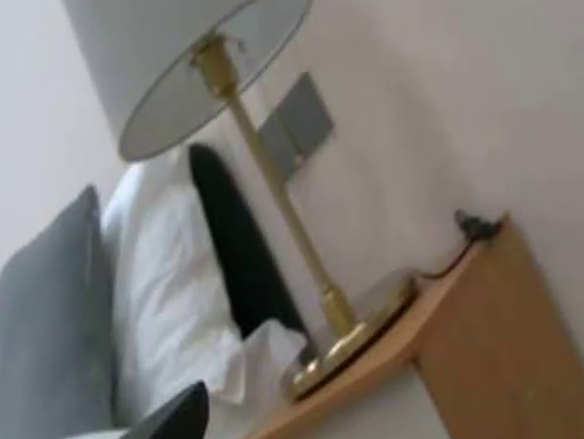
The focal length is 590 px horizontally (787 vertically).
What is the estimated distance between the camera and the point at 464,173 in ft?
2.878

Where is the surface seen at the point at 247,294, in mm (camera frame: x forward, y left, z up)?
(1160, 79, -109)

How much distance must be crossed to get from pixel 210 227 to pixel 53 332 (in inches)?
11.69

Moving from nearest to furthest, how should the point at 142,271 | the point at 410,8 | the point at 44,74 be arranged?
the point at 410,8 → the point at 142,271 → the point at 44,74

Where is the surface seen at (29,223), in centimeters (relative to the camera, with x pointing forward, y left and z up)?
(159.1, 63.4, -1.1)

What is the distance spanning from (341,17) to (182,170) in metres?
0.395

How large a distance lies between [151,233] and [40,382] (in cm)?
25.8

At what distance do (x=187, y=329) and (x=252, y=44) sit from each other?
394mm

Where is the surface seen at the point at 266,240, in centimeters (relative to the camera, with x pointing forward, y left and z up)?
(119.3, 4.4, -3.2)

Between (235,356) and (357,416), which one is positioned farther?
(235,356)

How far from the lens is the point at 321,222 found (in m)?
1.090

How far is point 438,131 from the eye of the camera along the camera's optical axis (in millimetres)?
891

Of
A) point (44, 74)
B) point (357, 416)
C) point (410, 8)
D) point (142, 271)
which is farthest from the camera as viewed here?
point (44, 74)

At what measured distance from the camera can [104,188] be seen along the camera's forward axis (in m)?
1.346

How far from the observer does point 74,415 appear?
0.981m

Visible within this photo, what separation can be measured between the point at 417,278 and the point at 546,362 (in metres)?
0.201

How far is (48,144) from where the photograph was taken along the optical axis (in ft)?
4.813

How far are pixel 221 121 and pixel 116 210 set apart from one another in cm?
22.8

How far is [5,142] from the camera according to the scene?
5.118 ft

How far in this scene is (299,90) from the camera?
3.435 feet

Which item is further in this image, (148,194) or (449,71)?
(148,194)

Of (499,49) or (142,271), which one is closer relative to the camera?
(499,49)

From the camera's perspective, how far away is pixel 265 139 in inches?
44.39
